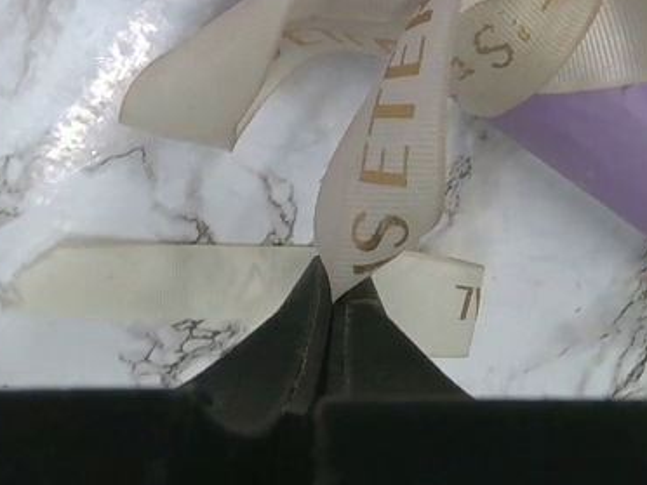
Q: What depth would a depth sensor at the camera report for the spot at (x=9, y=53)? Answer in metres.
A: around 0.182 meters
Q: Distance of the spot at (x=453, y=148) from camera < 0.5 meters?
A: yep
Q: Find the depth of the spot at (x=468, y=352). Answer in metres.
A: around 0.231 meters
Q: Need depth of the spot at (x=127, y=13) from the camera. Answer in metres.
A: around 0.179 meters
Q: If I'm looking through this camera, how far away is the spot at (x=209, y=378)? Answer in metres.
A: around 0.086 meters
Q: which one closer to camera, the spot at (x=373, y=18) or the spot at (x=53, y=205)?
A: the spot at (x=373, y=18)
